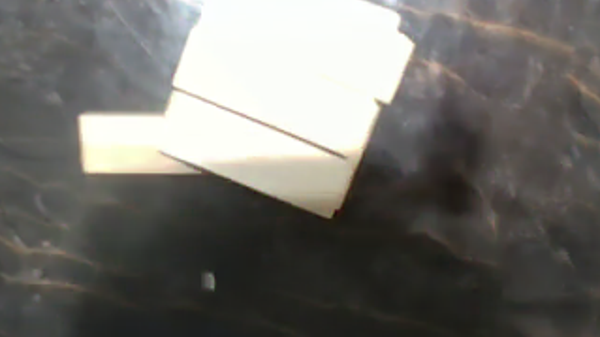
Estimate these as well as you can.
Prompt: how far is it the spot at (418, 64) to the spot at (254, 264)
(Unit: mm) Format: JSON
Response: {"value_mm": 124}

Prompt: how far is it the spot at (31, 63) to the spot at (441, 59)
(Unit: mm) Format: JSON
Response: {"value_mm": 191}

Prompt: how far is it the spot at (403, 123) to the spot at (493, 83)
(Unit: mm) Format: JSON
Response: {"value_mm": 46}

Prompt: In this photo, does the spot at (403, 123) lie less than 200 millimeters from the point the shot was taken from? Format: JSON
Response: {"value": false}

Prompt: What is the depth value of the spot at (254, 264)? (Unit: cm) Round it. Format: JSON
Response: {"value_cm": 42}

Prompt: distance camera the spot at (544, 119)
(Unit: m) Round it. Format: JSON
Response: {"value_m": 0.42}

